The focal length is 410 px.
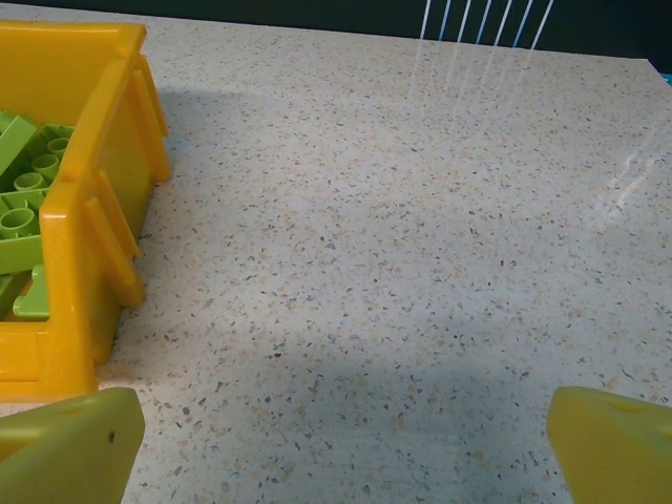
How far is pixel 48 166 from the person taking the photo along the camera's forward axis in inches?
8.76

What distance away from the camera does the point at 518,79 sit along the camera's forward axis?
0.364m

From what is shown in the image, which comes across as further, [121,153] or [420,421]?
[121,153]

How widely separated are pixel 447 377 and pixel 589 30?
1.289 ft

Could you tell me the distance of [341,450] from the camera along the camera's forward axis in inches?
6.32

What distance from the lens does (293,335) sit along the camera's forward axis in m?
0.191

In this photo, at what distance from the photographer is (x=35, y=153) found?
0.738ft

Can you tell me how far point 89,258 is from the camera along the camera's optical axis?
0.488 feet

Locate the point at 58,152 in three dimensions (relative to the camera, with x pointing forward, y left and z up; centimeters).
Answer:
(22.7, 15.6, 5.8)

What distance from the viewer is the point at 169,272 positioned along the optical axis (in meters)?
0.210

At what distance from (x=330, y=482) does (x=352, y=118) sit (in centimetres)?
24.5

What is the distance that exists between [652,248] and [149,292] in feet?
0.927

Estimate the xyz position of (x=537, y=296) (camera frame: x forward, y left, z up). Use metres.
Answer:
(0.213, -0.104, -0.021)

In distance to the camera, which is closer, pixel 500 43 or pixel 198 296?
pixel 198 296

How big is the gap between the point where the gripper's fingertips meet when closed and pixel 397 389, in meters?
0.091

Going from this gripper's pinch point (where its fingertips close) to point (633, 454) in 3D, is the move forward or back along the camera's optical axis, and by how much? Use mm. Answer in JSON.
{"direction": "back", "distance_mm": 25}

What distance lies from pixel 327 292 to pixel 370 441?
0.074m

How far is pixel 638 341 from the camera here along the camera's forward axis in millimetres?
199

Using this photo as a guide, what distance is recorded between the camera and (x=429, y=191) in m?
0.261

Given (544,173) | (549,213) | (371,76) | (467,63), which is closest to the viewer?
(549,213)

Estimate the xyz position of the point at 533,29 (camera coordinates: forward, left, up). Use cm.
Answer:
(39.5, -19.1, 22.0)

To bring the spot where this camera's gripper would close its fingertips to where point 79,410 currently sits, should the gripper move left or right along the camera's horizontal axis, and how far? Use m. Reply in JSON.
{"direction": "left", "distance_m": 0.052}

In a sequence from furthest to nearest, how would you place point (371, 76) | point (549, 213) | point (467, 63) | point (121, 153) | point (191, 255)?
point (467, 63) → point (371, 76) → point (549, 213) → point (191, 255) → point (121, 153)

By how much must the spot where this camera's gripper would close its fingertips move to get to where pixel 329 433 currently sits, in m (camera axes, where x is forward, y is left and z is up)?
(0.072, 0.005, -0.036)

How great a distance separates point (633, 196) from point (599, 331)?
12.3cm

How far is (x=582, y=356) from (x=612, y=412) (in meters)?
0.135

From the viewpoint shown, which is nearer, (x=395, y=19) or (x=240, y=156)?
(x=240, y=156)
